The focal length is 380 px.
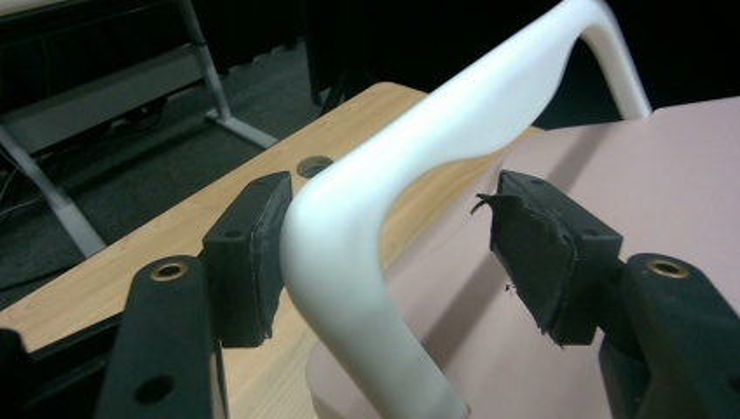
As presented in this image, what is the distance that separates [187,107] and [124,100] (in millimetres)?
563

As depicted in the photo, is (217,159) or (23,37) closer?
(23,37)

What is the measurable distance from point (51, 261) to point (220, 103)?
0.900 meters

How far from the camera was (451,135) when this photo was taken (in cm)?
10.9

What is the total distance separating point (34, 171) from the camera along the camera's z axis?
131.6cm

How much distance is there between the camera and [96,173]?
5.397 ft

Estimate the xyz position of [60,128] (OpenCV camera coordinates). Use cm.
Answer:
(-111.9, -29.4, 135.5)

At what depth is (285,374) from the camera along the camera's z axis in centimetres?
30.1

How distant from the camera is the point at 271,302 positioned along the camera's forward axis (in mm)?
86

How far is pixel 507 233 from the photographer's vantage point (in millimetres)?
104

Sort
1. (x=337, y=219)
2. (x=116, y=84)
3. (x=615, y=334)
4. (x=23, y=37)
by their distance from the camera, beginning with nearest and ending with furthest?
(x=615, y=334)
(x=337, y=219)
(x=23, y=37)
(x=116, y=84)

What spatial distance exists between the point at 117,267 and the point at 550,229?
0.436 meters

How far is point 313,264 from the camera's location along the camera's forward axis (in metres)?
0.089

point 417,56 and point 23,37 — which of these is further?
point 417,56

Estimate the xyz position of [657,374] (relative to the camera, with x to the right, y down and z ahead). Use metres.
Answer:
(0.042, 0.024, 0.054)

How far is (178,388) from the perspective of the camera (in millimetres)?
48

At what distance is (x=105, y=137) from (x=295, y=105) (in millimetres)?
940
